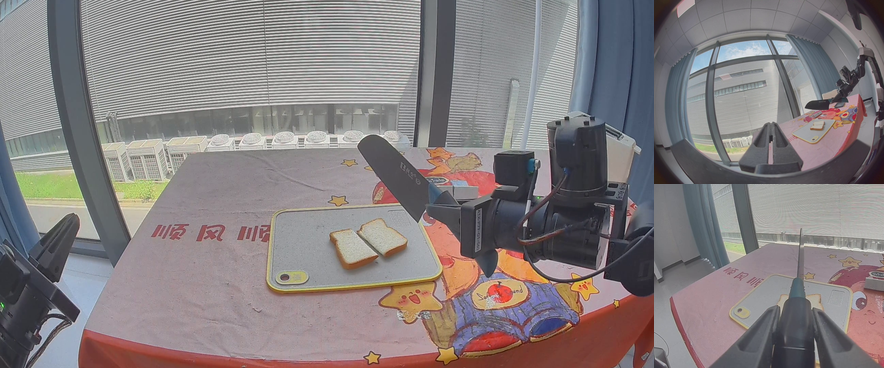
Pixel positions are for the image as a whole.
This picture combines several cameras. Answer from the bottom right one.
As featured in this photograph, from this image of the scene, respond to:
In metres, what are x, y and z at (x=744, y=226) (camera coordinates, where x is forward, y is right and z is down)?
(1.314, -0.303, -0.548)

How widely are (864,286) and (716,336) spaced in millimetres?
356

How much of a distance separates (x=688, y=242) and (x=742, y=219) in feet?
8.067

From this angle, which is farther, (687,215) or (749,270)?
(687,215)

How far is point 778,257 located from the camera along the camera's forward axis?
0.517m

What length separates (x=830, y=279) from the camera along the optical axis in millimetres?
320

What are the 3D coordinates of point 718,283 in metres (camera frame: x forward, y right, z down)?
(0.438, -0.181, 0.032)

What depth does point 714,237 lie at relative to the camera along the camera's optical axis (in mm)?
1736

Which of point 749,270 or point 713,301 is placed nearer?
point 713,301

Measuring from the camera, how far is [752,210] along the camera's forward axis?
127.8cm

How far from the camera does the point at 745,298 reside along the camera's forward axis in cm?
33.5

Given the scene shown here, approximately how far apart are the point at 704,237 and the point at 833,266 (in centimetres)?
205.7

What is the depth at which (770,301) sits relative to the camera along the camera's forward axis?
30.5 cm

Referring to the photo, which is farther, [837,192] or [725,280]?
[837,192]

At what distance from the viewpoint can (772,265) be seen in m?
0.471

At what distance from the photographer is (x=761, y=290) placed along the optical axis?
1.148 feet

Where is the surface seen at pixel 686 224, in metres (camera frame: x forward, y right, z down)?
(2.665, -2.167, -1.174)

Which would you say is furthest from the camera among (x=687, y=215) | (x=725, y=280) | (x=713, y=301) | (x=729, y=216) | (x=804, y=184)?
(x=687, y=215)

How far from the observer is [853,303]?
0.747 ft

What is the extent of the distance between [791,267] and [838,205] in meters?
0.646

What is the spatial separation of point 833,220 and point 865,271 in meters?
0.623

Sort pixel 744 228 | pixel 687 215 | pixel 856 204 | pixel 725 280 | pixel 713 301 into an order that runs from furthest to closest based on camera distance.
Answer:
pixel 687 215, pixel 744 228, pixel 856 204, pixel 725 280, pixel 713 301

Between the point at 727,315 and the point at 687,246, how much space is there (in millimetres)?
3442
